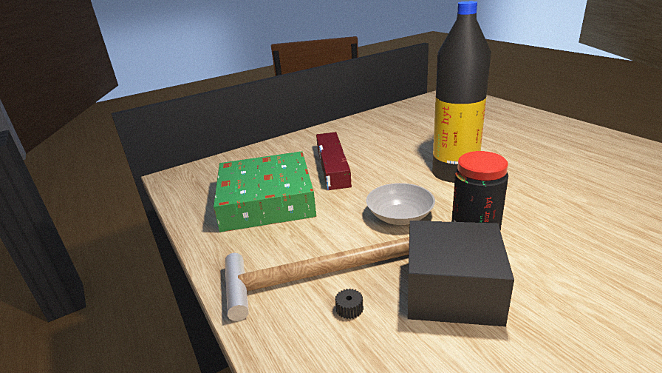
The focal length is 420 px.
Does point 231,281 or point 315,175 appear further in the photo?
point 315,175

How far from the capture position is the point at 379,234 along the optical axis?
0.68 meters

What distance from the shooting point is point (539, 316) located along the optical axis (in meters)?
0.51

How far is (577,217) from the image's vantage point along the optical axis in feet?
2.22

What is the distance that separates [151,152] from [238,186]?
0.42 metres

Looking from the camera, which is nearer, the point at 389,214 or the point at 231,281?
the point at 231,281

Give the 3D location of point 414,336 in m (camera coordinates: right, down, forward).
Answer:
(0.099, 0.177, 0.499)

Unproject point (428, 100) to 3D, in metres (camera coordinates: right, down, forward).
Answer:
(0.284, -0.249, 1.225)

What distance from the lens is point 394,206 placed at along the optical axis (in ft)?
2.43

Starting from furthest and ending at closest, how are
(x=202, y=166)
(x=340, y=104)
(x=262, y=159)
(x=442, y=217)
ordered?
(x=340, y=104) → (x=202, y=166) → (x=262, y=159) → (x=442, y=217)

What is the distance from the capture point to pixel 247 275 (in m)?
0.58

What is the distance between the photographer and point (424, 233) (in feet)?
1.80

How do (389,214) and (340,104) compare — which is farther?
(340,104)

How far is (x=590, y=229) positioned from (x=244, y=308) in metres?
0.53

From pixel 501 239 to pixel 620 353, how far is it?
0.17 meters

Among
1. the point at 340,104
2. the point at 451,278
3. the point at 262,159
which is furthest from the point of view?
the point at 340,104

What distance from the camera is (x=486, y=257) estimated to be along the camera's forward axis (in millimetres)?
499

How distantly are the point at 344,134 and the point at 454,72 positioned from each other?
0.39 meters

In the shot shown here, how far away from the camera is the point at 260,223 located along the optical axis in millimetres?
724

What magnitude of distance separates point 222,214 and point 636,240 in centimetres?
63.5

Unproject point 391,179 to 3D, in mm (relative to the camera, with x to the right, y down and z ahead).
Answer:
(119, -14, 834)

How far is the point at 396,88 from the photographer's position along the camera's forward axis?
4.523 feet

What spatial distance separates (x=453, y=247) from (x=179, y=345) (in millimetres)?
1364
